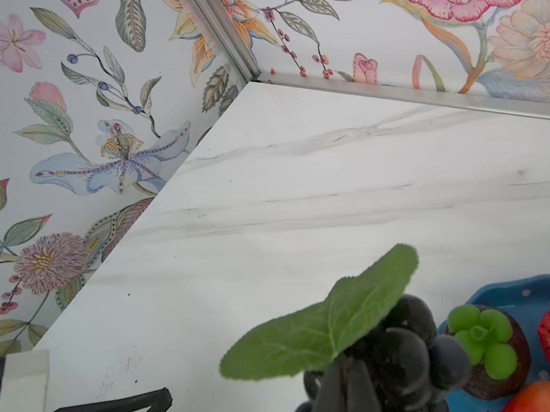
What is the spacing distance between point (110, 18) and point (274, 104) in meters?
0.25

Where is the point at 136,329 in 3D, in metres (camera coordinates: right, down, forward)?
(-0.164, 0.142, 0.468)

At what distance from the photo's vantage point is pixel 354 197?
0.41 m

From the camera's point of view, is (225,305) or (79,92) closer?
(225,305)

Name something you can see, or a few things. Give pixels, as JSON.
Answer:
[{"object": "leaf", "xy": [327, 319]}]

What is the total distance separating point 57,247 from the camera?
57.9cm

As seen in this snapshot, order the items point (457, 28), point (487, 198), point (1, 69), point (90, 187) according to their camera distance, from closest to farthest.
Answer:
point (487, 198)
point (457, 28)
point (1, 69)
point (90, 187)

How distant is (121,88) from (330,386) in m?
0.58

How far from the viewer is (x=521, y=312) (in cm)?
24.8

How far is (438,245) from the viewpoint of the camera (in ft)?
1.06

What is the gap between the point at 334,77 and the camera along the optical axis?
566 mm

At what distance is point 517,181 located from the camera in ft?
1.03

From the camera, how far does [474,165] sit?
0.35 meters

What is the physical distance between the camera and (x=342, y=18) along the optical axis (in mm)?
460

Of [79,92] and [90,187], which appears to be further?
[90,187]

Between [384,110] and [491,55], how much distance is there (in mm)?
150

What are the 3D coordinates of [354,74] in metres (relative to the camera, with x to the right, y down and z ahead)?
(0.132, -0.200, 0.530)

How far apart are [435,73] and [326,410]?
46.3 cm
